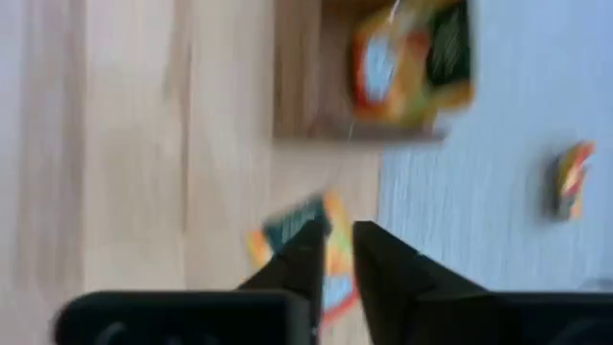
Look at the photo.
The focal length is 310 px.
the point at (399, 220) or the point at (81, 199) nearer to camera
Depth-wise, of the point at (399, 220) and the point at (81, 199), the nearer is the point at (81, 199).
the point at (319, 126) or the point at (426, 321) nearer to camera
Depth-wise, of the point at (319, 126) and the point at (426, 321), the nearer is the point at (426, 321).
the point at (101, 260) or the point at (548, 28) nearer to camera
Depth-wise, of the point at (101, 260) and the point at (548, 28), the nearer is the point at (101, 260).
